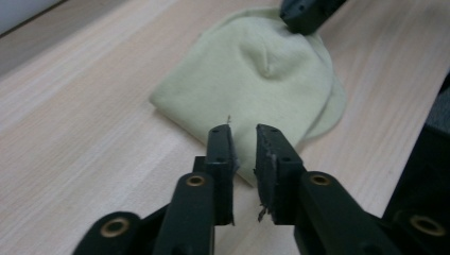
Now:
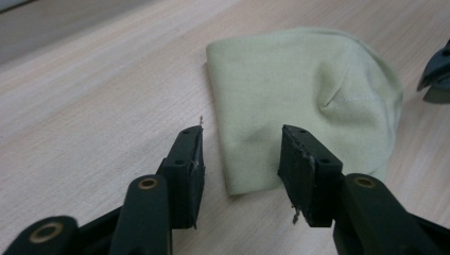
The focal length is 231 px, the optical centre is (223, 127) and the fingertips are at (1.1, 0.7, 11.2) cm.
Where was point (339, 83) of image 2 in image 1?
[263, 49]
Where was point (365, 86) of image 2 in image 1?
[280, 38]
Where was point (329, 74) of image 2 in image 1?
[251, 49]
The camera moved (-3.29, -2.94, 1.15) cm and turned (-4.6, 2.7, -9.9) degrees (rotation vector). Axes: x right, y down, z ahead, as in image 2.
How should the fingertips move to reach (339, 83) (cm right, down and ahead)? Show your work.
Same point in image 1: (263, 49)
Lens distortion: small
With the camera's turn undone = (263, 49) rotated by (4.6, -2.7, 9.9) degrees = (268, 36)
Parallax in x = 268 - 339 = -71 px
Pixels from centre = 268 - 223 = 45 px
Depth = (focal length * move right - pixels from centre * move ahead) / parallax = (231 * (-3.29) - 45 * 1.15) / (-71) = (-759.99 - 51.75) / (-71) = -811.74 / (-71) = 11.4 cm
Right of the camera = (x - centre x) * depth / focal length = (339 - 223) * 11.4 / 231 = 5.7 cm
Down from the camera = (y - centre y) * depth / focal length = (83 - 127) * 11.4 / 231 = -2.2 cm
Offset = (right, down, depth) - fingertips = (5.7, -2.2, 11.4) - (1.1, 0.7, 11.2) = (4.6, -2.9, 0.2) cm
Between the fingers? no
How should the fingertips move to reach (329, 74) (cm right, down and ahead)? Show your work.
Same point in image 1: (251, 49)
Lens distortion: small
With the camera's turn undone = (251, 49) rotated by (4.6, -2.7, 9.9) degrees = (256, 34)
Parallax in x = 256 - 329 = -73 px
Pixels from centre = 256 - 223 = 33 px
Depth = (focal length * move right - pixels from centre * move ahead) / parallax = (231 * (-3.29) - 33 * 1.15) / (-73) = (-759.99 - 37.95) / (-73) = -797.94 / (-73) = 10.9 cm
Right of the camera = (x - centre x) * depth / focal length = (329 - 223) * 10.9 / 231 = 5.0 cm
Down from the camera = (y - centre y) * depth / focal length = (74 - 127) * 10.9 / 231 = -2.5 cm
Offset = (right, down, depth) - fingertips = (5.0, -2.5, 10.9) - (1.1, 0.7, 11.2) = (3.9, -3.2, -0.3) cm
Between the fingers? no
